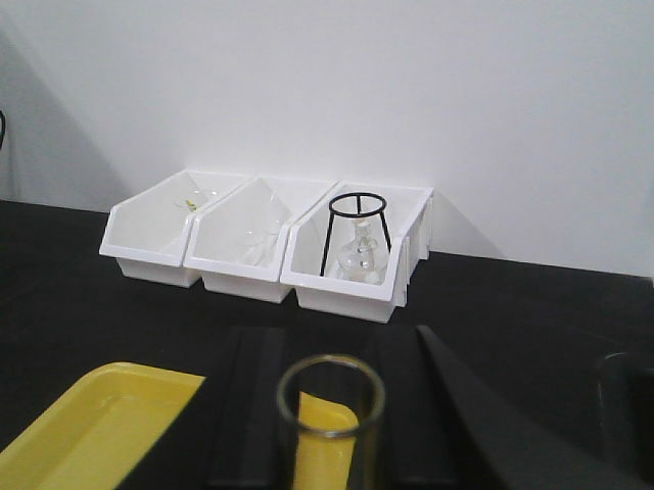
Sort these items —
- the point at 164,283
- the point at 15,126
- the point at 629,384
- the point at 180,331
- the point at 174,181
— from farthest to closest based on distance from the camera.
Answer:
the point at 15,126
the point at 174,181
the point at 164,283
the point at 180,331
the point at 629,384

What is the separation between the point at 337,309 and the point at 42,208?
2.681ft

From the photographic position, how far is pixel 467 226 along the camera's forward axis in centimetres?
79.2

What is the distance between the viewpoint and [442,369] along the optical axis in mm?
93

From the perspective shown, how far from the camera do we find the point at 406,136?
0.766 m

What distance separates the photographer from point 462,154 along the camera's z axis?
745mm

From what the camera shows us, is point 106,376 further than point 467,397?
Yes

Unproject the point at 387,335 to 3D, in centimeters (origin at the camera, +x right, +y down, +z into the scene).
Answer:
(1.3, 2.3, 10.8)

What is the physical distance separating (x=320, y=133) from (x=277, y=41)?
0.504ft

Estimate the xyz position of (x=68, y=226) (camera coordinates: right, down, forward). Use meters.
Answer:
(-0.528, -0.005, 1.043)

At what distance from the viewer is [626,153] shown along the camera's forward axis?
0.661 m

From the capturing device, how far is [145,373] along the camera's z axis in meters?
0.566

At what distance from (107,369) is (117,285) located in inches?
10.13

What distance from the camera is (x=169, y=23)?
83.9 cm

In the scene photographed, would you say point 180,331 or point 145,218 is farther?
point 145,218

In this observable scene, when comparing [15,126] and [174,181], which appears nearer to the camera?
[174,181]

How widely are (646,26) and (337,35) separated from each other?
15.30 inches

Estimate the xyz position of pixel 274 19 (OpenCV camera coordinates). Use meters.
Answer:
(-0.079, -0.315, 0.765)

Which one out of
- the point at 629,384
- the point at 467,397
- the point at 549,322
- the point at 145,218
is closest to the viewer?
the point at 467,397

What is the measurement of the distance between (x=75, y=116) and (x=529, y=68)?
0.841 metres

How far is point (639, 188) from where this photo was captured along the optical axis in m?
0.674

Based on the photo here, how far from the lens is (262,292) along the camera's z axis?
2.368 ft

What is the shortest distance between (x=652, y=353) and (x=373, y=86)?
0.496m
